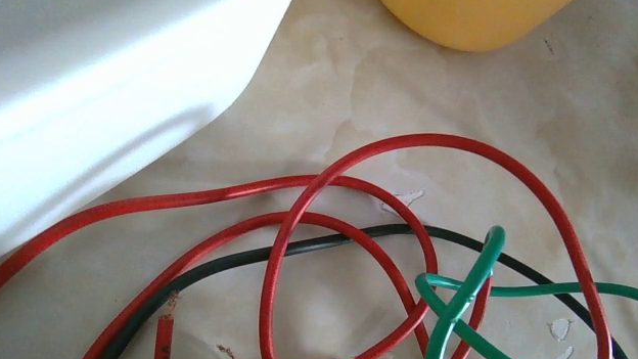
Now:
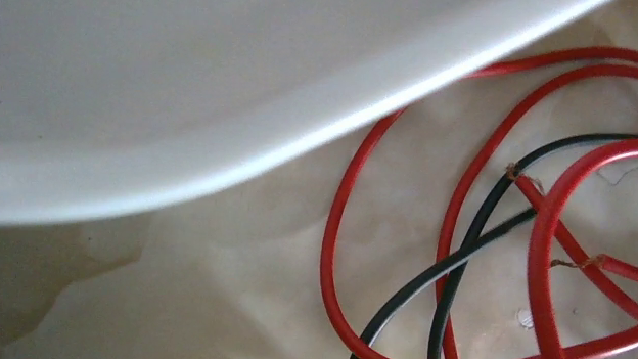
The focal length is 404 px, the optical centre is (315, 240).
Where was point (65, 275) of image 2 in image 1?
out of view
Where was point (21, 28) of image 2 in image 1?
out of view
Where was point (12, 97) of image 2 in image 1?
out of view
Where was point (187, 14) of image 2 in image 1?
out of view
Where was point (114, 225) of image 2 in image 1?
out of view
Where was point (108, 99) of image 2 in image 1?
out of view
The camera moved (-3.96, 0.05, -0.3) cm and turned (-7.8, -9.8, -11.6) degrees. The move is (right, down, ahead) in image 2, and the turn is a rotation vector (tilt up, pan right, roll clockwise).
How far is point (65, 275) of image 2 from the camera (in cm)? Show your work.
In image 1: out of view, so can't triangulate
Depth: about 8.8 cm
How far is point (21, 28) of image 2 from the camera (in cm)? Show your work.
In image 1: out of view, so can't triangulate
Depth: about 8.6 cm
